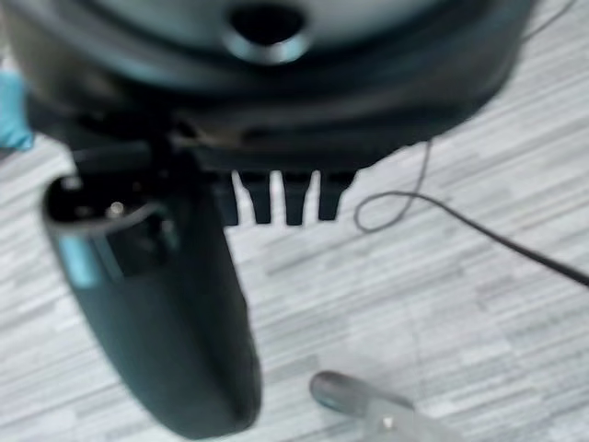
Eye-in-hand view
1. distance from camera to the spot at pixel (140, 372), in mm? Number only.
67
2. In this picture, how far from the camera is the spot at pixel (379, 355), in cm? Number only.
58.2
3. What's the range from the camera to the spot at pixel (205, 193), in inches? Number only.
2.7
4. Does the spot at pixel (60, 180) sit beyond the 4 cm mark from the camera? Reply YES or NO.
YES.
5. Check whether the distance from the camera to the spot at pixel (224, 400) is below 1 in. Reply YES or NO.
NO.
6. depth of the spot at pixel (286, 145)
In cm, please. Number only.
6.1
